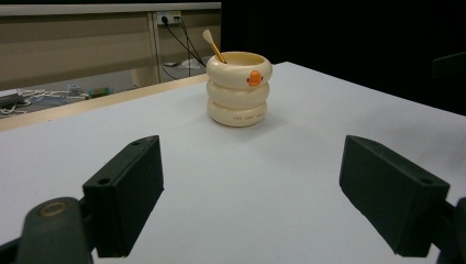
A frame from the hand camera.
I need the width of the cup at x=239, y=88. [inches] around 3.9 inches
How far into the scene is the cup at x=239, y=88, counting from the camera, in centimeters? around 34.9 centimeters
